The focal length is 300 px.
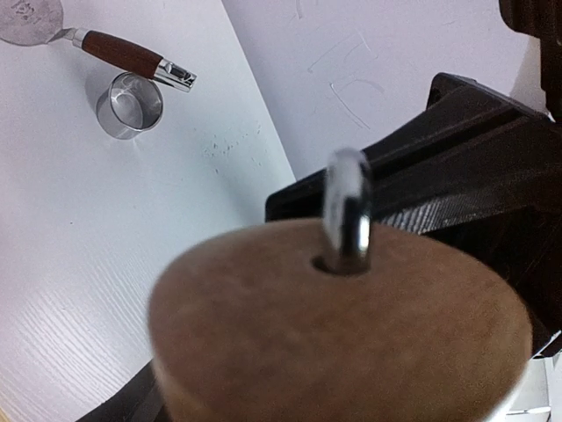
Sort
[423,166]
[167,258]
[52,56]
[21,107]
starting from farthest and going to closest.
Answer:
[167,258]
[52,56]
[21,107]
[423,166]

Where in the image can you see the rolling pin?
(342, 344)

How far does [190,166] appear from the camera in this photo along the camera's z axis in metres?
0.337

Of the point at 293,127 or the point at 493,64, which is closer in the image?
the point at 493,64

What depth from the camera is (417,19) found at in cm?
33.9

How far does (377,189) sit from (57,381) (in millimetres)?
273

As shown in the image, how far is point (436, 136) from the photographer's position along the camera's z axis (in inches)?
2.70

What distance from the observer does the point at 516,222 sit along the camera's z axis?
0.065m

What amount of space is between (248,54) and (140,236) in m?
0.352

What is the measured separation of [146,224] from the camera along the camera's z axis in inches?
10.95

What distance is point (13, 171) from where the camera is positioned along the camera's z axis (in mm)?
173

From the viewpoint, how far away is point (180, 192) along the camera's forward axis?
0.319 metres

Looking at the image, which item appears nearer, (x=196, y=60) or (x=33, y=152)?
(x=33, y=152)

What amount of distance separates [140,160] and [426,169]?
27.8 cm

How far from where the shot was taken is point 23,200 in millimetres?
179

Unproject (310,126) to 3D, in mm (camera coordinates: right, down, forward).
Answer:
(63, -136, 500)

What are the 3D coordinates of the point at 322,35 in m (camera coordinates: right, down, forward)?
(0.077, -0.266, 0.414)

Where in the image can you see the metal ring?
(128, 105)
